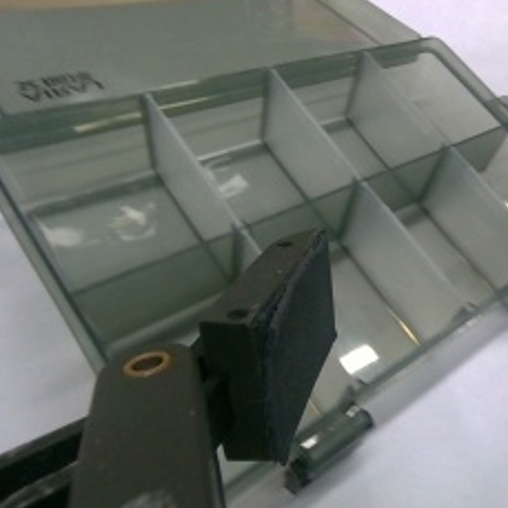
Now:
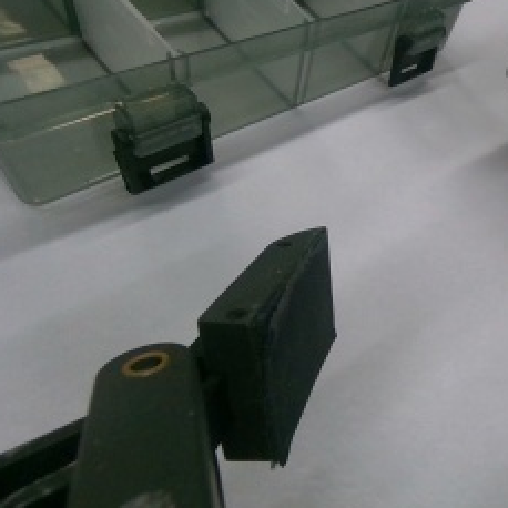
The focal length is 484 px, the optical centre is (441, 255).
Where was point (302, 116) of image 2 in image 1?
[435, 362]
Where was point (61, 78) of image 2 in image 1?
hidden
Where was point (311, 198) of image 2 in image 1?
[447, 469]
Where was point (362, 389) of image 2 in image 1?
out of view
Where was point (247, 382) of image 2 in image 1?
on the gripper
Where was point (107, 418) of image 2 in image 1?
on the gripper
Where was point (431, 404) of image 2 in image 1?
out of view
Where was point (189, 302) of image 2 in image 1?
out of view
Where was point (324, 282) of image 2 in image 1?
on the gripper
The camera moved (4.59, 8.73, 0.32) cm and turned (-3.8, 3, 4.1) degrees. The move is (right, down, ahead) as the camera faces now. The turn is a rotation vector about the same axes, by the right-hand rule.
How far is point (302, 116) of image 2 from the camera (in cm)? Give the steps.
Same point in image 1: (435, 362)
Lens distortion: small
Corrected for the turn = (435, 362) rotated by (3.8, -3, -4.1) degrees = (416, 330)
Disparity in y = 330 − 116 = 214 px
Pixels from centre = 330 − 255 = 75 px
Depth = (focal length × move down − pixels from centre × move ahead) / disparity = (484 × 8.73 − 75 × 0.32) / 214 = (4225.32 − 24) / 214 = 4201.32 / 214 = 19.6 cm
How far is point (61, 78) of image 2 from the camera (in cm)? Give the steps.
Same point in image 1: hidden, so can't triangulate
Estimated depth ≈ 16.5 cm
